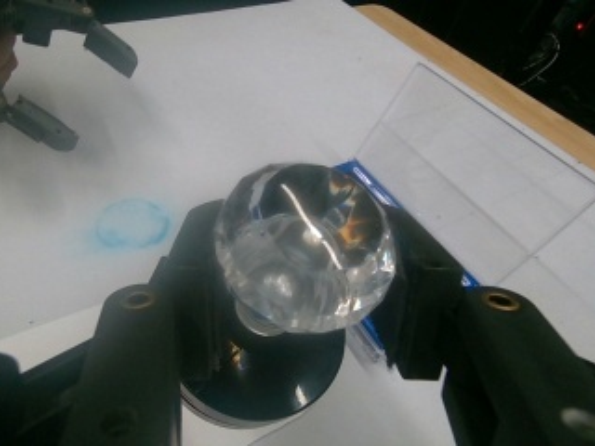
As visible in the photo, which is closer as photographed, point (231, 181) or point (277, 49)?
point (231, 181)

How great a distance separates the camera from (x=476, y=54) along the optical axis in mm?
1501

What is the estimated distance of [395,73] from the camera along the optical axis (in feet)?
1.521

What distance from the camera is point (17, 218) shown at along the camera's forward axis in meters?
0.255

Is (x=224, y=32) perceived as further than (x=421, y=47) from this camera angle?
No

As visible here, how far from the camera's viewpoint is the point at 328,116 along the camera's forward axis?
0.388 m

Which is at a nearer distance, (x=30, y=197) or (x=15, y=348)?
(x=15, y=348)

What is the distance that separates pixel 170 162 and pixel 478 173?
22.4cm

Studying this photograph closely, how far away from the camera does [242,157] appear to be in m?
0.330

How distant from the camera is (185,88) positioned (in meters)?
0.382

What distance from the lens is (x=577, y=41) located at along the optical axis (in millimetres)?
1629

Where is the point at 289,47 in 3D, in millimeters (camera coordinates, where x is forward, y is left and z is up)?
(466, 11, 203)

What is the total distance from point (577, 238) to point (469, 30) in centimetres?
134.5

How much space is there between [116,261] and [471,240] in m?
0.250

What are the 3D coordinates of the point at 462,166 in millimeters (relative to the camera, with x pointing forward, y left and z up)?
(287, -112, 39)

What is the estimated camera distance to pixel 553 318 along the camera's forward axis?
0.274 meters

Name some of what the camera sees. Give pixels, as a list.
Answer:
- clear faceted knob (302, 246)

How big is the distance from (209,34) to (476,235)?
35.7cm
